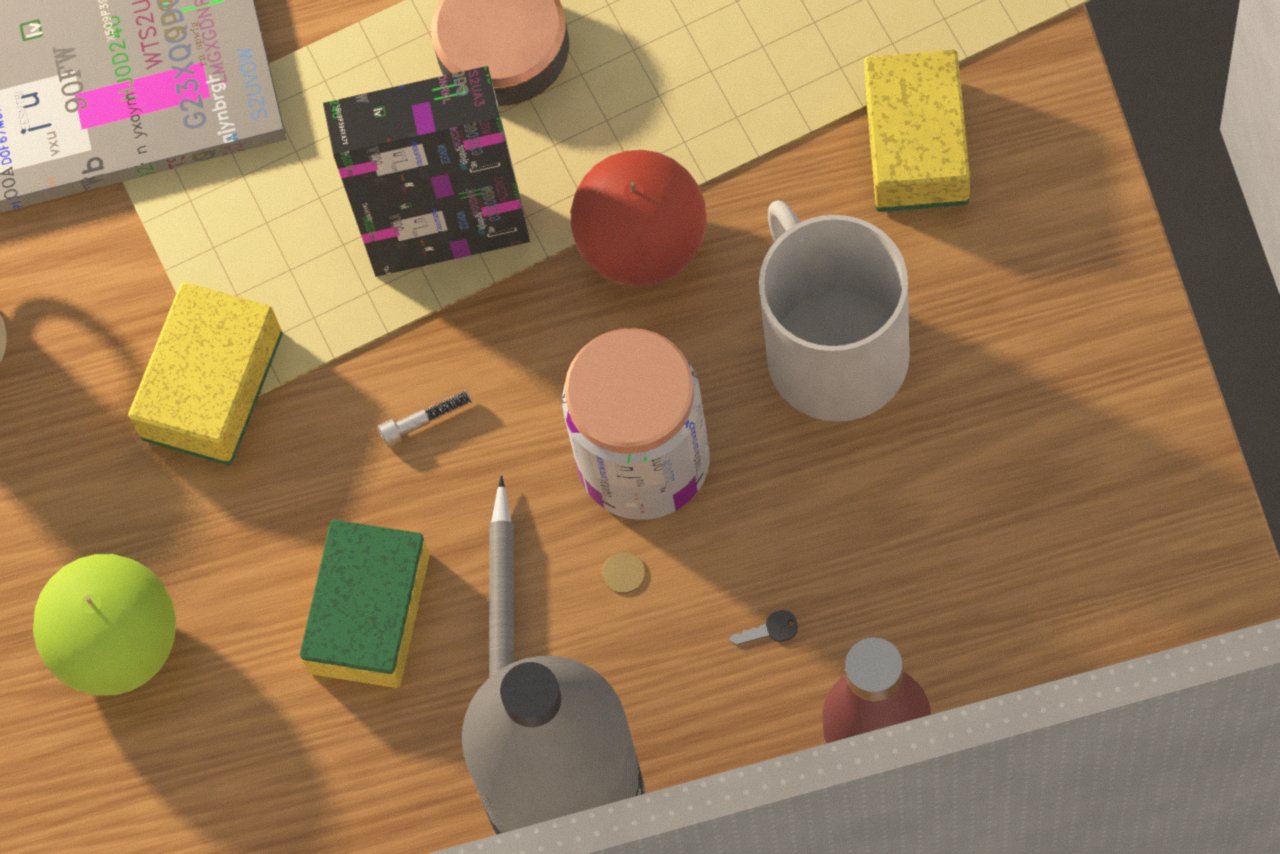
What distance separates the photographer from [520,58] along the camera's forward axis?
233.8 centimetres

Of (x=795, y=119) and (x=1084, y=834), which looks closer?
(x=1084, y=834)

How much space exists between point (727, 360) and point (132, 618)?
397mm

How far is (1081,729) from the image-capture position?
67.96 inches

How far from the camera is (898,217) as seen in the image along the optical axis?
232.0 centimetres

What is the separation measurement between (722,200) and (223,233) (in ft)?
1.031

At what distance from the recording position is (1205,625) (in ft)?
7.243

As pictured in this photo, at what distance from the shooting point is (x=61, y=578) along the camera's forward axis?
2199mm

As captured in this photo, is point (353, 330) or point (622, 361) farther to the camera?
point (353, 330)

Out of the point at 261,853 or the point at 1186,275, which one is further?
the point at 1186,275

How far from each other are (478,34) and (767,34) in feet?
0.603

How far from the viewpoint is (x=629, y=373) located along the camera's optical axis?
2.164 meters

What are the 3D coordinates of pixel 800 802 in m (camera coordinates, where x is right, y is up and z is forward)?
(0.074, -0.172, 1.716)

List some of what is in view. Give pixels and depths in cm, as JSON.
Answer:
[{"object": "sponge", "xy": [917, 130], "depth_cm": 229.3}, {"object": "bottle", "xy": [548, 743], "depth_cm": 192.1}]

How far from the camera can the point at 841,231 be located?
2.216 meters

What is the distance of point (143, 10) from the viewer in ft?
7.857

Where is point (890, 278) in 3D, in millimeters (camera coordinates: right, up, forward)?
(150, 89, 2237)

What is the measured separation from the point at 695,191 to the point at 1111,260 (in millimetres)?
261
